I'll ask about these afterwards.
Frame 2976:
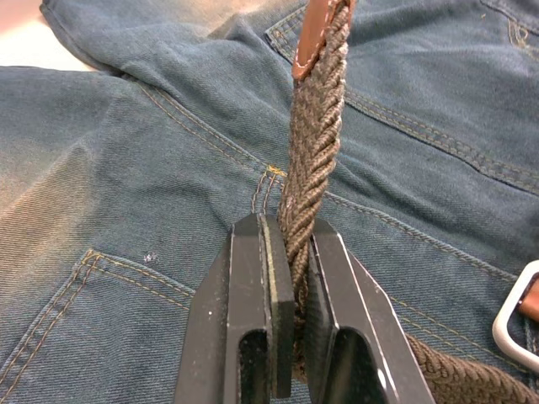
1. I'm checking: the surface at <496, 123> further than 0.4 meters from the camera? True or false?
false
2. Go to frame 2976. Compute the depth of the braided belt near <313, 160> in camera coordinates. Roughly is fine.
0.08 meters
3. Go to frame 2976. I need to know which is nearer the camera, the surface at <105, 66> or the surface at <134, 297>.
the surface at <134, 297>
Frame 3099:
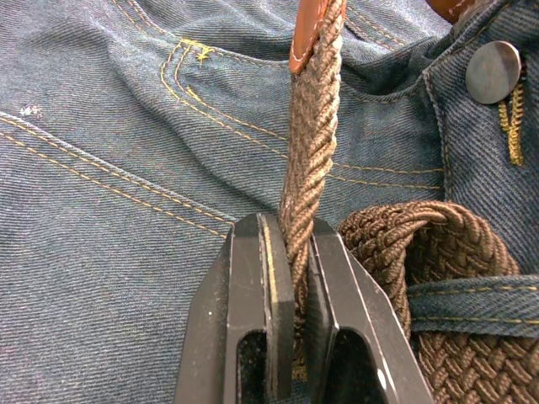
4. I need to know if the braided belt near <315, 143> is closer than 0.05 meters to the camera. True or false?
false
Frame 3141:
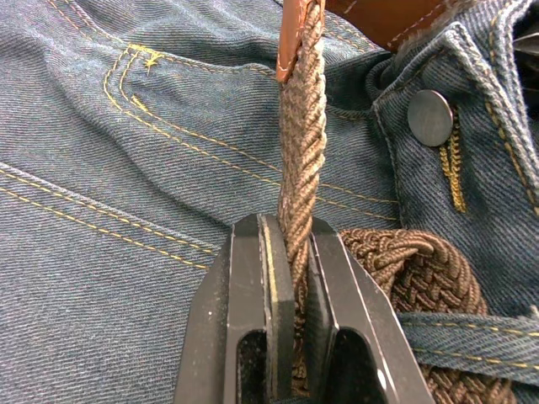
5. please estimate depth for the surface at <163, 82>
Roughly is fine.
0.12 meters
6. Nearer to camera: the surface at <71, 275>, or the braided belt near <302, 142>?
the braided belt near <302, 142>
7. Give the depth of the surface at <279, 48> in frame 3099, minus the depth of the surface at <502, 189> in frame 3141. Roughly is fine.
0.06 meters
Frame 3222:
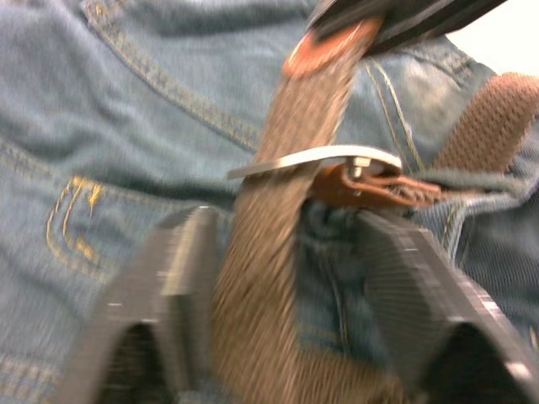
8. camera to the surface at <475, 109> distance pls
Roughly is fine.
0.15 meters
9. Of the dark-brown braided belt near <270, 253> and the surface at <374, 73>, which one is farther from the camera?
the surface at <374, 73>
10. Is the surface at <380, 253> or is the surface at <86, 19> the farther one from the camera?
the surface at <86, 19>
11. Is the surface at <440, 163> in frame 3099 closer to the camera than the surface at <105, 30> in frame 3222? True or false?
true
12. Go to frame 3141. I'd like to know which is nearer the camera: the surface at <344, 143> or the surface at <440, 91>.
the surface at <440, 91>
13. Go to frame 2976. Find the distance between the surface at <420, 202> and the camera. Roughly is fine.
0.16 meters
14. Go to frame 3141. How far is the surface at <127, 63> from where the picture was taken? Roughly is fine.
0.13 meters
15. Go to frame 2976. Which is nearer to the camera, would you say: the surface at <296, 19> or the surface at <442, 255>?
the surface at <442, 255>
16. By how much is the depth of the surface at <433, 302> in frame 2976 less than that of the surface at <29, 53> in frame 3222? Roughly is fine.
0.03 meters
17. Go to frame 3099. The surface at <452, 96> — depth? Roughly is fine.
0.10 meters
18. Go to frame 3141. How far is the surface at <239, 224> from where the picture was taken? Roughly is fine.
0.08 meters
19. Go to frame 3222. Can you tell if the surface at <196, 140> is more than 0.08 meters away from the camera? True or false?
true
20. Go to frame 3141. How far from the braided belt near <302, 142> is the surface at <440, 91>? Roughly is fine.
0.05 meters
